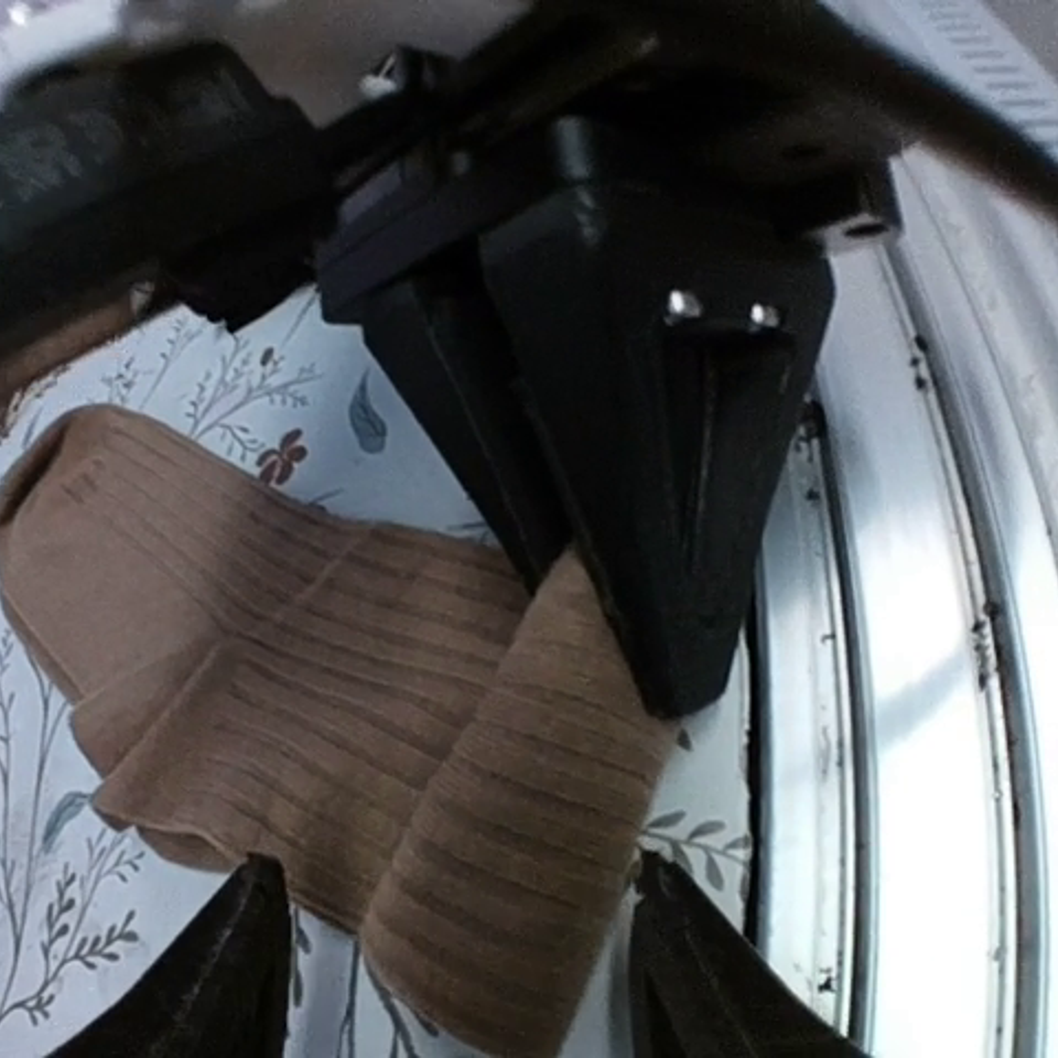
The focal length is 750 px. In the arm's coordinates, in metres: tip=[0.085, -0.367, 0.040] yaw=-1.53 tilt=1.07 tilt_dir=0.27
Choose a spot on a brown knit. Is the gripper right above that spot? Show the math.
Brown knit: pixel (342, 699)
Where the gripper would land: (470, 901)
Offset right in the image ≈ -0.035 m
Offset up in the image ≈ 0.042 m
Image right, in the arm's axes = (cos(yaw), sin(yaw)) = (cos(-1.53), sin(-1.53)) = (0.041, -0.999)
Image up, in the arm's axes = (-sin(yaw), cos(yaw)) = (0.999, 0.041)
Move = offset right * image right + offset up * image up = -0.035 * (0.041, -0.999) + 0.042 * (0.999, 0.041) = (0.041, 0.037) m
Target = tip + move = (0.085, -0.367) + (0.041, 0.037) = (0.126, -0.330) m
Distance to move = sqrt(0.041^2 + 0.037^2) = 0.055 m
Lined up (within 0.02 m)? 0.055 >= 0.02, so no
